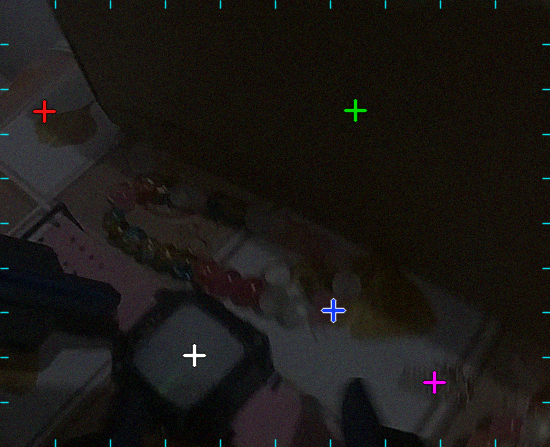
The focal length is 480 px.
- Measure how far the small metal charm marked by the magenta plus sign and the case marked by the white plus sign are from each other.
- 0.075m
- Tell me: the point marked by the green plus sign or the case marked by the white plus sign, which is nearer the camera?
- the point marked by the green plus sign
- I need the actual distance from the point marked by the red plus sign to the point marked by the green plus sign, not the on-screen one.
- 0.231m
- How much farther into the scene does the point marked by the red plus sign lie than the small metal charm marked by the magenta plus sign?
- 0.138m
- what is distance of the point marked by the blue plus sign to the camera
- 0.160m
